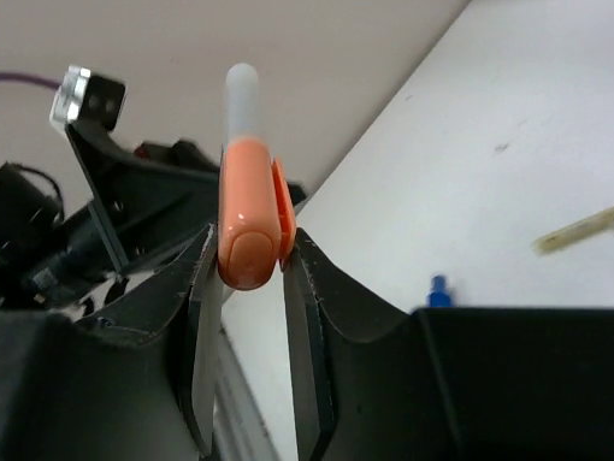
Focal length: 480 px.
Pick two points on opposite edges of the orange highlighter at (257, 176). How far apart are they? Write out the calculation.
Physical size ≈ 2.0 cm
Opposite edges: (220, 176), (284, 176)
Apparent size = 284 − 220 = 64 px
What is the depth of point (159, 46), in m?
0.68
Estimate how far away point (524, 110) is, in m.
0.54
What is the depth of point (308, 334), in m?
0.08
